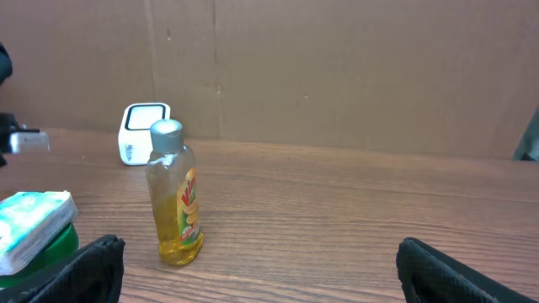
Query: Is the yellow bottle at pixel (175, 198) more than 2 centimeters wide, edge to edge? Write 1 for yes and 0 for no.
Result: 1
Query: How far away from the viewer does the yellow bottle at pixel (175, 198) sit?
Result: I'd estimate 28.3 centimeters.
